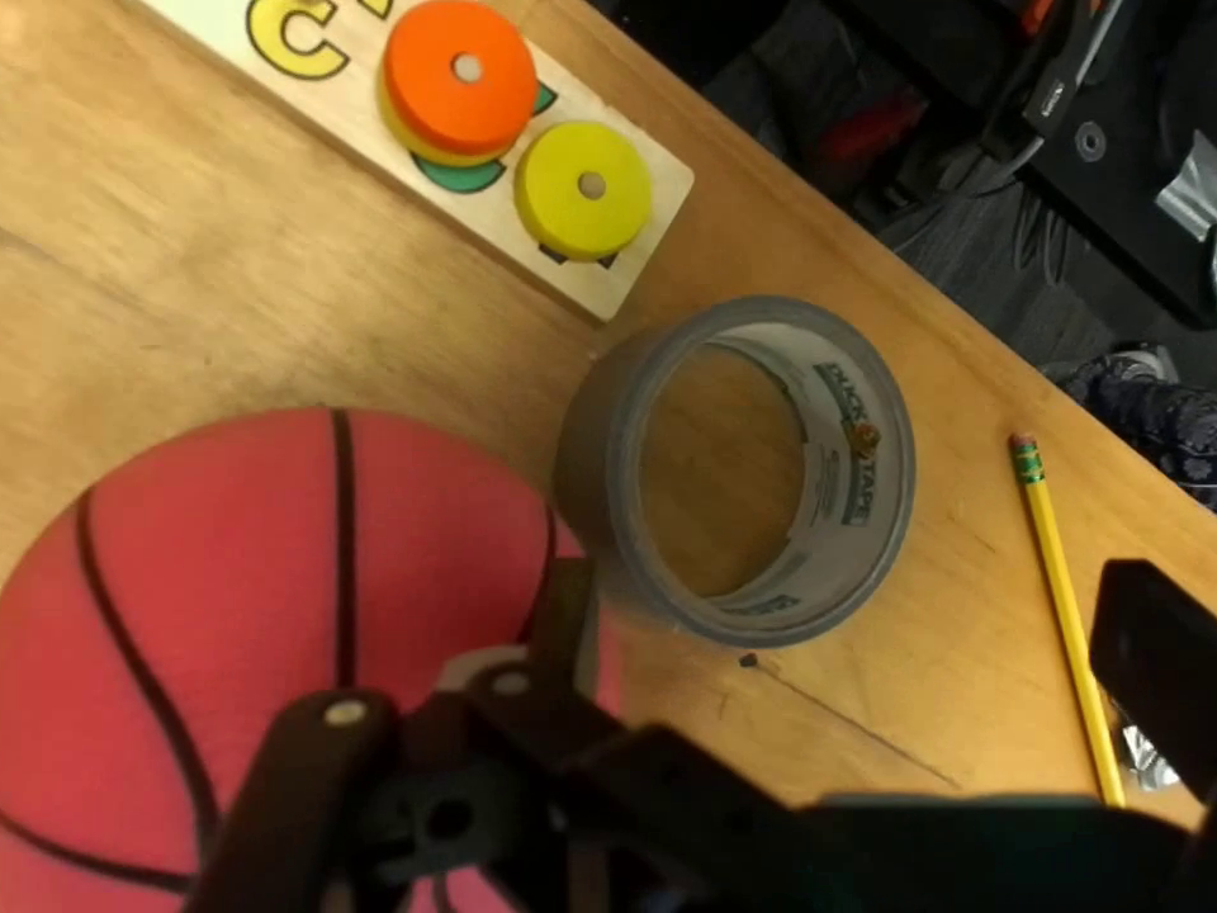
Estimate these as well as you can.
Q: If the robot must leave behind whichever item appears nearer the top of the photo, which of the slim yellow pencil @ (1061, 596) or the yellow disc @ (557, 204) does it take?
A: the slim yellow pencil
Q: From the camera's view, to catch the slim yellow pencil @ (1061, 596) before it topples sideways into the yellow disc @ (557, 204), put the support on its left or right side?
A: left
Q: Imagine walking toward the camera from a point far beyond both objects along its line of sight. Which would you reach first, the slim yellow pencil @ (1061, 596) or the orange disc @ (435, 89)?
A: the slim yellow pencil
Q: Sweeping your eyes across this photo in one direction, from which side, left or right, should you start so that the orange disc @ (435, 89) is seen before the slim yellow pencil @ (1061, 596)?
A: left
